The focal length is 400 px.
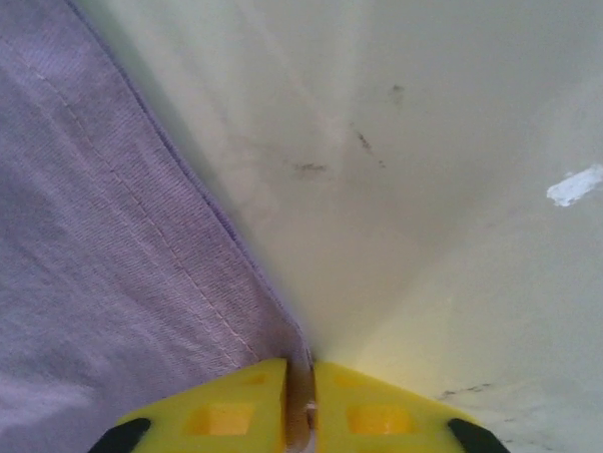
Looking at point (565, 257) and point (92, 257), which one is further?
point (92, 257)

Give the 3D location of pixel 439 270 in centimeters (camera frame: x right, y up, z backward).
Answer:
(2.6, -0.8, -7.5)

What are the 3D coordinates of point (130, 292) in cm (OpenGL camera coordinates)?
(-4.1, -1.6, -9.3)

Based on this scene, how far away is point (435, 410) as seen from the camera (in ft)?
0.220

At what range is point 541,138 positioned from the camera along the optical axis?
0.202ft

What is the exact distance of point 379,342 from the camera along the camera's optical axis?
0.085 m

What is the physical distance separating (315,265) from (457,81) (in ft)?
0.138

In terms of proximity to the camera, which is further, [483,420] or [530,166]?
[483,420]

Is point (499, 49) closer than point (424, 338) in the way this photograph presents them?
Yes

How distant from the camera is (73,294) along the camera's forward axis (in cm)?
9.8

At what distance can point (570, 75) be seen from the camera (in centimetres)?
5.7

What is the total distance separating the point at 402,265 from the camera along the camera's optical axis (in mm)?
76

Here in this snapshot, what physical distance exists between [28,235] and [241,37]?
71 millimetres

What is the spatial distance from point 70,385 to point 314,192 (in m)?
0.097

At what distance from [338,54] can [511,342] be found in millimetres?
63

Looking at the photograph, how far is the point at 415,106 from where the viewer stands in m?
0.064

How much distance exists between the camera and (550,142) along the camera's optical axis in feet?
0.202

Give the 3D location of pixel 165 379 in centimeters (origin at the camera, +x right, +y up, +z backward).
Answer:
(-3.6, -4.0, -10.3)

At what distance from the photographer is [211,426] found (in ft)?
0.235

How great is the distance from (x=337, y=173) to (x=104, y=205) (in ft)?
0.166
